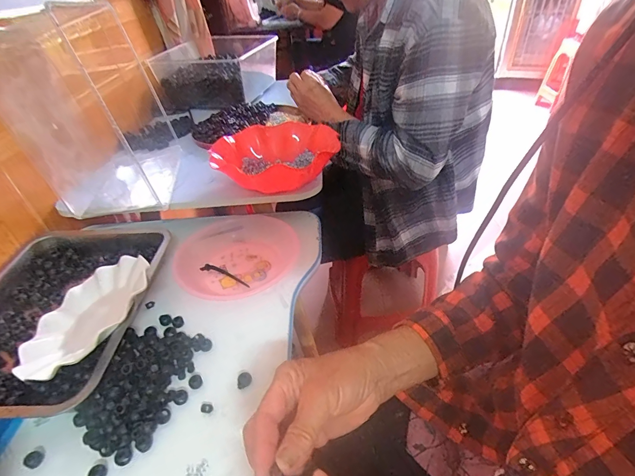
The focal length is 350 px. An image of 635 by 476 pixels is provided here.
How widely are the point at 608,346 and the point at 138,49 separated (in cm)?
133.7

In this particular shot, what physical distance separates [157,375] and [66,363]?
0.302ft

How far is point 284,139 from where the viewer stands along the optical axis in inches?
28.01

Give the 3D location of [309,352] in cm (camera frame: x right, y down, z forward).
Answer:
(-2.0, 28.1, 85.8)

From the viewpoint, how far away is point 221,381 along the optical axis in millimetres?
415

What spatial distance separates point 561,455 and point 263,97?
1166 mm

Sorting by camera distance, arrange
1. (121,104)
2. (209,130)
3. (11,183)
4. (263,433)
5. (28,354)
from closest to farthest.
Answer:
(263,433)
(28,354)
(11,183)
(209,130)
(121,104)

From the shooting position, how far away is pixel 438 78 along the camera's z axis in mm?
599

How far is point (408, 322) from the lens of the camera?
362mm

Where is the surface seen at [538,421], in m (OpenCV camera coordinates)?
(0.161, 0.133, 0.253)

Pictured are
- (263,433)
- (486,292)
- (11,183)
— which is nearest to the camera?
(263,433)

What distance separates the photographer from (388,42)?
66.0cm

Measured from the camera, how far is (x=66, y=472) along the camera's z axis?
13.79 inches

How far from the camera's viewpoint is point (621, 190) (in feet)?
0.72

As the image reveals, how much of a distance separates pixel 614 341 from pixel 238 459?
1.088 feet

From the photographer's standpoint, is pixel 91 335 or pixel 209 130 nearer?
pixel 91 335

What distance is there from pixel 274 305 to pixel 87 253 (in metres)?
0.35

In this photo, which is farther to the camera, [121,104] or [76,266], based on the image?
[121,104]

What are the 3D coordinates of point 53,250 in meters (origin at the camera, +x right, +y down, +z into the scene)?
(-0.440, 0.021, 0.583)

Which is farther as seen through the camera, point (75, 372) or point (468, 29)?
point (468, 29)

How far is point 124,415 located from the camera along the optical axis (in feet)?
1.23

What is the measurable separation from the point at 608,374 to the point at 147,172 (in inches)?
30.42

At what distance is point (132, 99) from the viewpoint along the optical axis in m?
0.96
